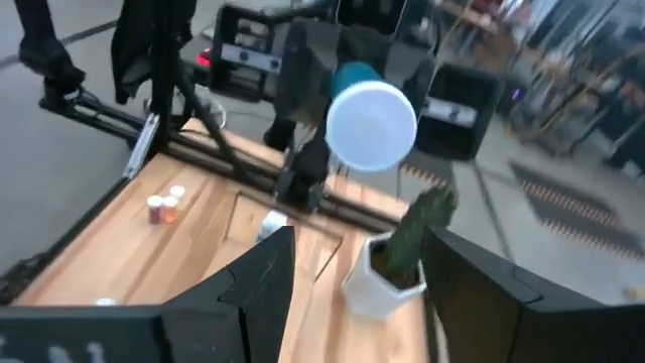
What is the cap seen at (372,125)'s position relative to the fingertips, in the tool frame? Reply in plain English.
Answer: Should be 0.3 cm to the right, 3.7 cm up and 0.3 cm forward.
